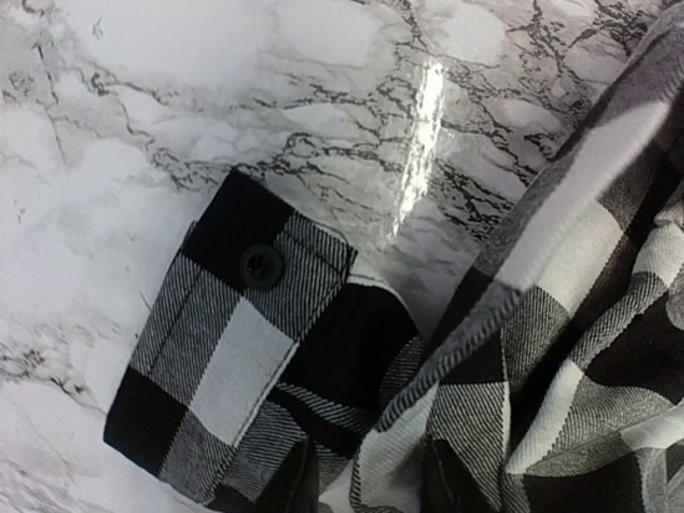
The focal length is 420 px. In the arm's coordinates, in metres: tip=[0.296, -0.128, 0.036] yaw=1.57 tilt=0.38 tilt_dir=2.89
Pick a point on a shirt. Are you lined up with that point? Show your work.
Shirt: at (579, 394)
Going straight down, the gripper lands at: (372, 459)
Offset right in the image ≈ 0.060 m
Offset up in the image ≈ 0.008 m
Image right, in the arm's axes = (cos(yaw), sin(yaw)) = (cos(1.57), sin(1.57)) = (0.001, 1.000)
Image up, in the arm's axes = (-sin(yaw), cos(yaw)) = (-1.000, 0.001)
Move = offset right × image right + offset up × image up = 0.060 × (0.001, 1.000) + 0.008 × (-1.000, 0.001) = (-0.008, 0.060) m
Target = tip + move = (0.296, -0.128) + (-0.008, 0.060) = (0.288, -0.068) m
Distance to move = √((-0.008)² + 0.060²) = 0.061 m
Lined up (within 0.02 m)? 0.061 ≥ 0.02, so no
